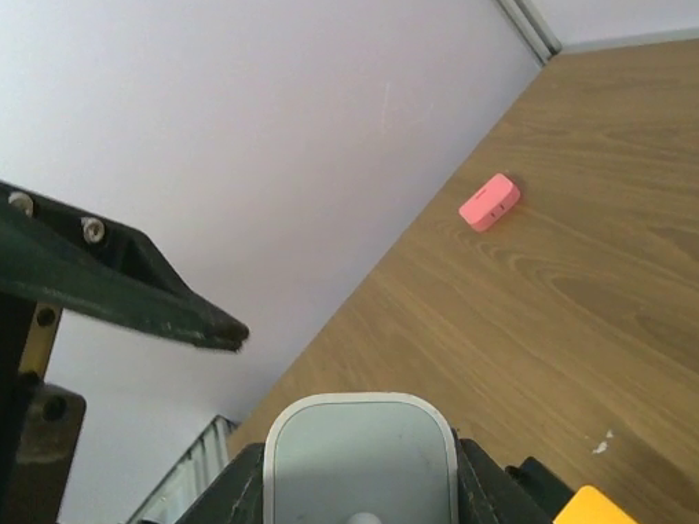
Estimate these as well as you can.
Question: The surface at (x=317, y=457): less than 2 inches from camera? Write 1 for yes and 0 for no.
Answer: 0

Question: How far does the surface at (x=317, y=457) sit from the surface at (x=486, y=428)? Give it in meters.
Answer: Somewhere around 0.376 meters.

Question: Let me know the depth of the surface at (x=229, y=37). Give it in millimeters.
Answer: About 659 millimeters from the camera.

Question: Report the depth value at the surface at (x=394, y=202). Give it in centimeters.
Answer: The depth is 78.4 centimeters.

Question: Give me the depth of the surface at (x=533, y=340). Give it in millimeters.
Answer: 448 millimeters or so.

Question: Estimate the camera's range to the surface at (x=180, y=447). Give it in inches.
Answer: It's roughly 31.5 inches from the lens.

